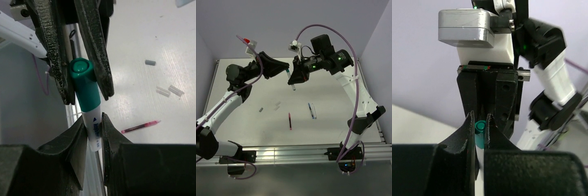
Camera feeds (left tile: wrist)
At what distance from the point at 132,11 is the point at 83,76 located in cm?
58.9

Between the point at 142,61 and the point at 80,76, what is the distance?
0.481 metres

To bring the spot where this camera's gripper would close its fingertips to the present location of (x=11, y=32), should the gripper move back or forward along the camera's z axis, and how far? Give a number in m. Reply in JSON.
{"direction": "forward", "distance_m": 0.252}

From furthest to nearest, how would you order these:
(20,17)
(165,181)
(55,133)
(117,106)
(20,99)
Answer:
(20,99) → (55,133) → (117,106) → (20,17) → (165,181)

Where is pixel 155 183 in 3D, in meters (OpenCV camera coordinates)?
(0.011, 0.016, 0.030)

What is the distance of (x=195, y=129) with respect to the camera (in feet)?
1.388

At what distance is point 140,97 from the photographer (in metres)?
0.502

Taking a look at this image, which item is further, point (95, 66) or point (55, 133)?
point (55, 133)

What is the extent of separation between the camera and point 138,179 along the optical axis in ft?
0.099

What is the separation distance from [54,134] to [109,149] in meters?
0.582

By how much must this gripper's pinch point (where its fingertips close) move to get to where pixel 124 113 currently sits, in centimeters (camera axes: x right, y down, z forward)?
(8.8, 3.3, 36.6)

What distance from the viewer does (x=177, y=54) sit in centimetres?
47.6

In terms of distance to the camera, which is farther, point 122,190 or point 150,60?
point 150,60

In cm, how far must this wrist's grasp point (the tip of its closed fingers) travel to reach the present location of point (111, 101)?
39.6

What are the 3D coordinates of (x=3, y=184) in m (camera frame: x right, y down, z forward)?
(-0.018, 0.016, 0.030)

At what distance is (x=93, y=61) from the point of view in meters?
0.070

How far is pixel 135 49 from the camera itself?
53.8 centimetres

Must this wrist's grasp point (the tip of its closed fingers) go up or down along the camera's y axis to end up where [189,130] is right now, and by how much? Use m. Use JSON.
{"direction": "down", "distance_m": 0.071}

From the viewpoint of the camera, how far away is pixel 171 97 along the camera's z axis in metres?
0.463

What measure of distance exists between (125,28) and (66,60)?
56.1 centimetres

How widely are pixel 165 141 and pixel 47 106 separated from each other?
1.483ft

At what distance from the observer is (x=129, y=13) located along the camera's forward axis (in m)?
0.571

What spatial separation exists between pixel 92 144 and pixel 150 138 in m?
0.371

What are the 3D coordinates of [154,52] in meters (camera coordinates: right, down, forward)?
(0.180, -0.146, 0.508)

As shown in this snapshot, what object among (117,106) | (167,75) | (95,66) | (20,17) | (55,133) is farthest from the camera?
(55,133)

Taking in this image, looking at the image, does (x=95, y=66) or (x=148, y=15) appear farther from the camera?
(x=148, y=15)

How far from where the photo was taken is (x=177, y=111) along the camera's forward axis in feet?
1.475
